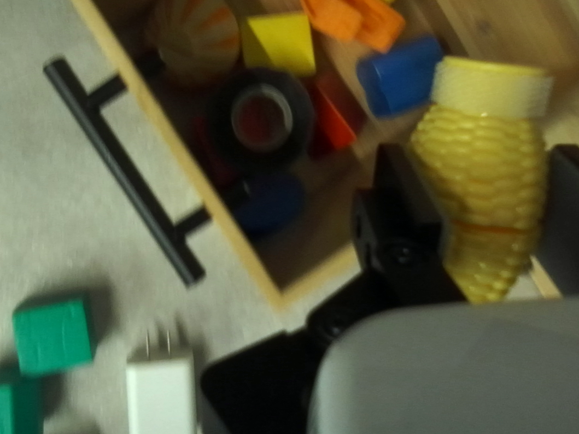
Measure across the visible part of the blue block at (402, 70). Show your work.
Physical size ≈ 3.7 cm
Edges: (394, 47), (416, 107)
Size in pixels = √((416 - 394)² + (107 - 47)²) = 64 px
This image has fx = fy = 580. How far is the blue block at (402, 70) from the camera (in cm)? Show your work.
Distance from the camera = focal length × physical size / size in pixels = 580 × 3.7 / 64 = 33.5 cm
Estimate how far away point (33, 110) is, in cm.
35.6
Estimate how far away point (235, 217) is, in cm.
31.4
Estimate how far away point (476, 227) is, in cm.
14.4
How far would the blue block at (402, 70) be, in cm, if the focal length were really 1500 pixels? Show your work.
Distance from the camera = focal length × physical size / size in pixels = 1500 × 3.7 / 64 = 86.7 cm
